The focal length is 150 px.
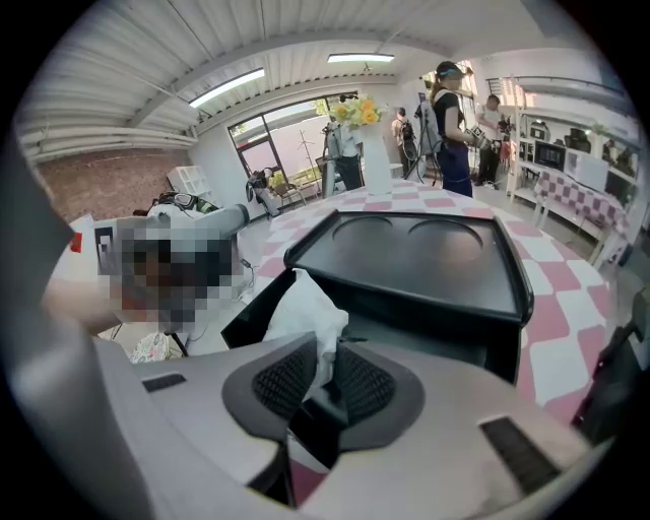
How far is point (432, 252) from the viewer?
0.135m

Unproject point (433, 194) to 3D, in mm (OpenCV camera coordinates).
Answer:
(338, -195, 404)

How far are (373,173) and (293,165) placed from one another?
415.1 centimetres

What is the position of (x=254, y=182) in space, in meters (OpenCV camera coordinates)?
(-1.722, -1.798, 3.302)

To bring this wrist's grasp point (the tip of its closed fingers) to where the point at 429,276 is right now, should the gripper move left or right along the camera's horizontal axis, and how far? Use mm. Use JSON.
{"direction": "right", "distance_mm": 95}

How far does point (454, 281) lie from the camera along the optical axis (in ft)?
0.335

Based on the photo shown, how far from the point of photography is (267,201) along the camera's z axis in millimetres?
3798

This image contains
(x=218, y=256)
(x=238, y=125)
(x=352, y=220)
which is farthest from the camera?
(x=238, y=125)

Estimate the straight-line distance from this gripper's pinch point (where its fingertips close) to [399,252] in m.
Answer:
0.110

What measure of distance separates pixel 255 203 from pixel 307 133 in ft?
7.808

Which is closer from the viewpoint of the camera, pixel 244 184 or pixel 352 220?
pixel 352 220

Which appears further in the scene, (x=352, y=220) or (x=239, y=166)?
(x=239, y=166)

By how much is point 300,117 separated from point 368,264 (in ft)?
15.648

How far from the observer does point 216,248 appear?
0.470 feet

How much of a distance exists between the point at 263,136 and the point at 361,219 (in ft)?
15.233

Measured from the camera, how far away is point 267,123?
3.065 m

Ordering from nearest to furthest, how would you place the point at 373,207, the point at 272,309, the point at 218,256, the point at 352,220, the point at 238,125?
the point at 218,256
the point at 272,309
the point at 352,220
the point at 373,207
the point at 238,125

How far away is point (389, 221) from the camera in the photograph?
7.88 inches

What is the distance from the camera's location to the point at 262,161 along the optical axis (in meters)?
3.605

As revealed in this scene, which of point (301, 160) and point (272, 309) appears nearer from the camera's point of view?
point (272, 309)

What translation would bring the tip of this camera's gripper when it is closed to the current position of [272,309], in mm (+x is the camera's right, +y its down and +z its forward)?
(-58, 12, 71)

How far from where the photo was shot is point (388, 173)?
47.1 cm

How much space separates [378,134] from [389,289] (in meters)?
0.519

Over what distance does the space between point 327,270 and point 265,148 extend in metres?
4.665

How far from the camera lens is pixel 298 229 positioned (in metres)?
0.463

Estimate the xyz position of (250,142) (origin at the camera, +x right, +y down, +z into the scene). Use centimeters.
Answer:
(-198.6, -301.1, 325.4)
